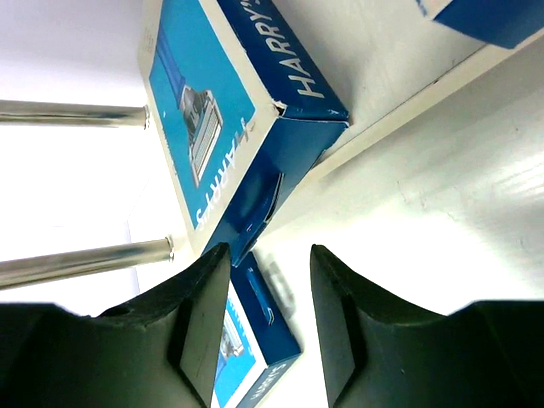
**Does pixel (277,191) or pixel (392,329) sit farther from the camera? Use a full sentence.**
Of the pair pixel (277,191) and pixel (392,329), the one farther out is pixel (277,191).

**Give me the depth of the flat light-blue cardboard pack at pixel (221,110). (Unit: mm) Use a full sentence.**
Along the camera's viewing axis, the flat light-blue cardboard pack at pixel (221,110) is 151 mm out.

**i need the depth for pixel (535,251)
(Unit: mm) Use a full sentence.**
The estimated depth of pixel (535,251) from the camera is 135 mm.

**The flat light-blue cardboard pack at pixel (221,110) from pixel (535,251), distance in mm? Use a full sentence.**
A straight line from the flat light-blue cardboard pack at pixel (221,110) to pixel (535,251) would be 145 mm long.

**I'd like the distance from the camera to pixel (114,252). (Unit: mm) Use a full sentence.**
In this image, the depth of pixel (114,252) is roughly 323 mm.

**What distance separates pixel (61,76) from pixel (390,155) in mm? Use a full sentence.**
Pixel (61,76) and pixel (390,155) sit about 360 mm from each other.

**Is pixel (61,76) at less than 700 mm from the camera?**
Yes.

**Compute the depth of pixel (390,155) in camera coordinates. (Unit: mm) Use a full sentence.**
Looking through the camera, pixel (390,155) is about 190 mm away.

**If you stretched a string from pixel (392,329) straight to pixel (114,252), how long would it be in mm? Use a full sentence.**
The Euclidean distance from pixel (392,329) to pixel (114,252) measures 327 mm.

